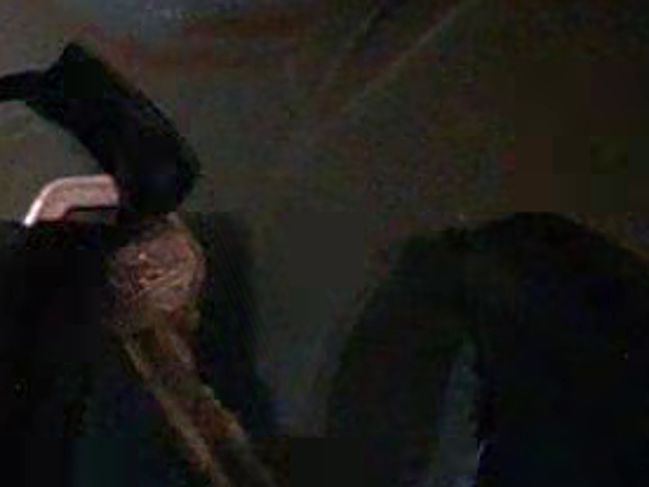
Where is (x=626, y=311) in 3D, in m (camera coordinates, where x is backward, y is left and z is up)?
(-0.083, -0.025, -0.005)

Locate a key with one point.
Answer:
[170, 347]

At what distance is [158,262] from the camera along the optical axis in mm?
97

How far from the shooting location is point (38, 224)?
0.325ft

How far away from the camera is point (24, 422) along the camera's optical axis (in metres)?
0.069

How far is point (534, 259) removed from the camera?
92 mm

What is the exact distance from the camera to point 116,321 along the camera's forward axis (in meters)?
0.093

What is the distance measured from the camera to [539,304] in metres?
0.086

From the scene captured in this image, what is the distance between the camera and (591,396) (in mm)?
76

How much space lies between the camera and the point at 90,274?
0.303 feet
